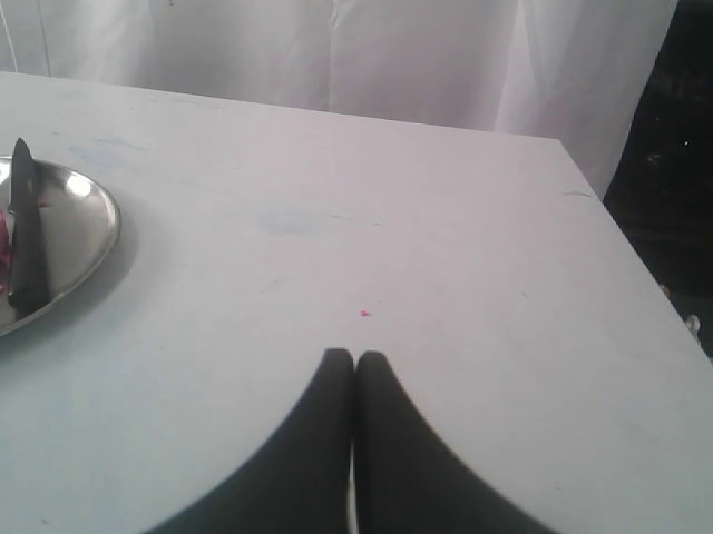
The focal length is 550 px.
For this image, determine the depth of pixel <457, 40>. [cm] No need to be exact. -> 67 centimeters
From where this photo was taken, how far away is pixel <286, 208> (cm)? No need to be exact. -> 48 centimeters
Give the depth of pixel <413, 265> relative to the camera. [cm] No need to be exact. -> 43 centimeters
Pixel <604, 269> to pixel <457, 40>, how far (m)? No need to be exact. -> 0.36 meters
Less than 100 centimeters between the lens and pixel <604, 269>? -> Yes
